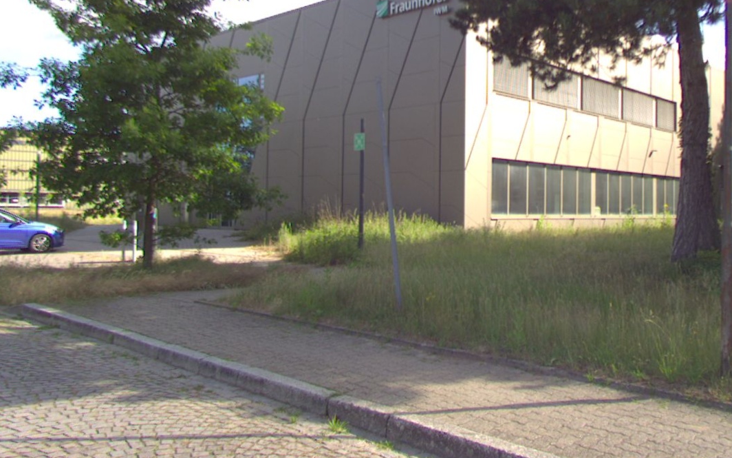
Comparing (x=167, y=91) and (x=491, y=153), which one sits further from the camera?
(x=491, y=153)

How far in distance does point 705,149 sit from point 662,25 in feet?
16.4

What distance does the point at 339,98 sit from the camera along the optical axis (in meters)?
28.9

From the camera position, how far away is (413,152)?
25.6 m

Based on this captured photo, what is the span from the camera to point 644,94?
3313 cm

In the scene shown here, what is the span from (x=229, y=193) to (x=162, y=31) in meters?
3.31

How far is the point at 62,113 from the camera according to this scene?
13.0 meters

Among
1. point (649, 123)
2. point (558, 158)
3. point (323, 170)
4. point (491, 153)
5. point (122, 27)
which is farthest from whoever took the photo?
point (649, 123)

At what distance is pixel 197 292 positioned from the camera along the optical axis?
11999 millimetres

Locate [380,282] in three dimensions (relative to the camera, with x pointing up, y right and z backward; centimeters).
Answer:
(-65, 20, -875)

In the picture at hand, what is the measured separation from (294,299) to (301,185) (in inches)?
846

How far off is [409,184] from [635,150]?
13.4 metres

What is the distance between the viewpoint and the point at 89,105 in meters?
12.2

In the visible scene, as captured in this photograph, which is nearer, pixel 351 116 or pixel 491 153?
pixel 491 153

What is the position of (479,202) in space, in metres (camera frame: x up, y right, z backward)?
(0.90, 4.08, -24.27)

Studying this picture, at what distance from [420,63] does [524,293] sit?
18.1 meters

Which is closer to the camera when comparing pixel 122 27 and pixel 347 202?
pixel 122 27

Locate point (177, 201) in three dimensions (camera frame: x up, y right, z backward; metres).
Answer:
(0.52, -3.47, -13.37)

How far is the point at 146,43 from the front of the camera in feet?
40.9

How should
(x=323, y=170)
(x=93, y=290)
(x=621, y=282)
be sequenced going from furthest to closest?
(x=323, y=170), (x=93, y=290), (x=621, y=282)

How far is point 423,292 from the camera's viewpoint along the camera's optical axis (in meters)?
8.37

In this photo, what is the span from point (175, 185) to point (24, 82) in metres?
3.49

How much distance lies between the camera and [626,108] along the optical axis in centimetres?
3196
